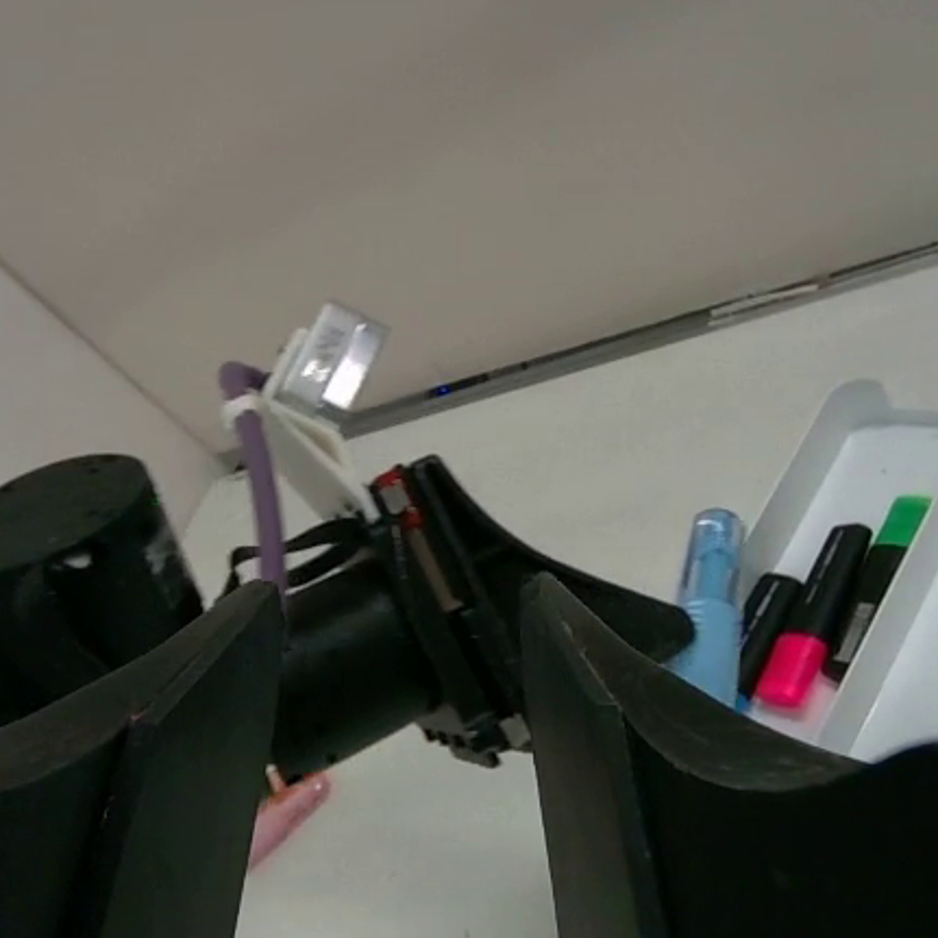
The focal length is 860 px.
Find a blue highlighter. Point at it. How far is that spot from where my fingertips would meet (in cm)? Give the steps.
Where the fingertips would meet: pixel (400, 594), depth ≈ 14.9 cm
Blue highlighter: pixel (710, 662), depth ≈ 29.4 cm
Ahead = object depth − fingertip depth = 29.4 − 14.9 = 14.5 cm
Right of the fingertips ≈ 10.1 cm
Down from the fingertips ≈ 4.2 cm
Distance = √(ahead² + right² + down²) = √(14.5² + 10.1² + 4.2²) = 18.2 cm
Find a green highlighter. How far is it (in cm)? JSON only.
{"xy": [908, 510], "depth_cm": 43.3}
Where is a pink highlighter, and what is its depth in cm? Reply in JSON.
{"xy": [821, 612], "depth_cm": 41.9}
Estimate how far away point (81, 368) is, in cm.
92.1
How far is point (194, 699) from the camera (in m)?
0.095
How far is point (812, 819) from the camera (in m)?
0.042
